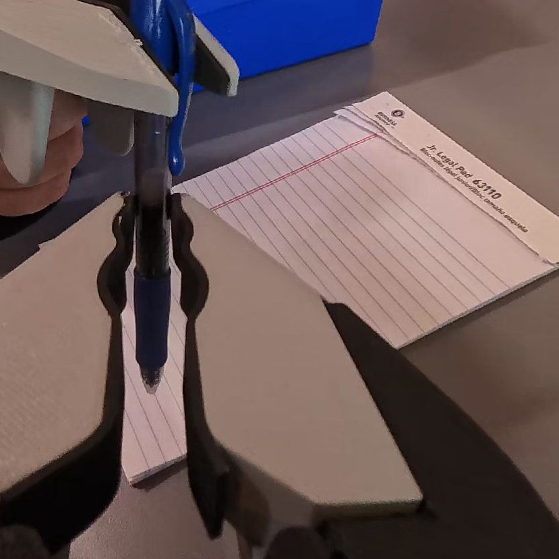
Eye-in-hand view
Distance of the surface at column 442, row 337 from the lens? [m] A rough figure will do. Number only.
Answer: 0.23
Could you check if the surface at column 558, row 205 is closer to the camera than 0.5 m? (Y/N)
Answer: Y.
